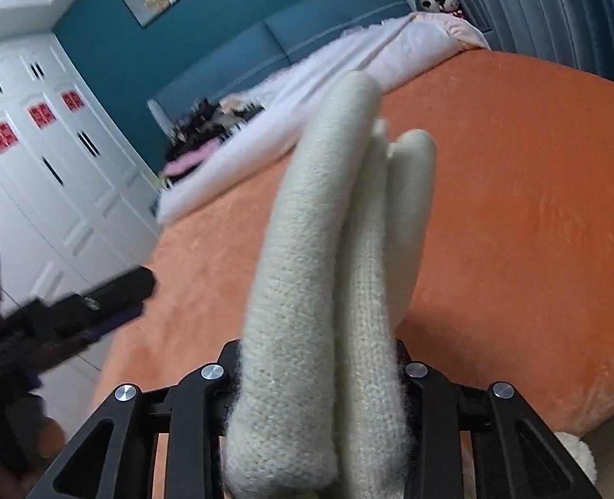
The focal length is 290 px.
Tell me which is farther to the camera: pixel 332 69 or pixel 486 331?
pixel 332 69

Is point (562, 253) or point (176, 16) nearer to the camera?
point (562, 253)

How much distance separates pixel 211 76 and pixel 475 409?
2.03 metres

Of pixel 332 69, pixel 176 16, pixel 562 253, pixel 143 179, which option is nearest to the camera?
pixel 562 253

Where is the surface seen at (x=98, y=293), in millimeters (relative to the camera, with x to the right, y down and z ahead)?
(-112, 24, 128)

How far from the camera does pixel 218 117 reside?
1305 mm

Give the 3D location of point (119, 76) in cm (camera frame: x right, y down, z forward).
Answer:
(-138.9, -125.3, 156.4)

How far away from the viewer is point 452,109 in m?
0.70

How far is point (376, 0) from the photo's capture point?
1306 mm

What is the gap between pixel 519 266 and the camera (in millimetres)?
317

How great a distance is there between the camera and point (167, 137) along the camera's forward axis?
73.66 inches

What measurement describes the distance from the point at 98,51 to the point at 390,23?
6.755ft

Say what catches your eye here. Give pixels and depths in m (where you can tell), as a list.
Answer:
- orange bed cover (526, 231): 0.343 m
- teal headboard (336, 17): 1.388 m
- cream knit garment (312, 255)

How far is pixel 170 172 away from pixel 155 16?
135.1cm

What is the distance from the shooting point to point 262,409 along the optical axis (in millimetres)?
69

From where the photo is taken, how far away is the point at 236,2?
1.35m

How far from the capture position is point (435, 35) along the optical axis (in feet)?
3.21

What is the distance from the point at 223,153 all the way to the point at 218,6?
4.100 ft
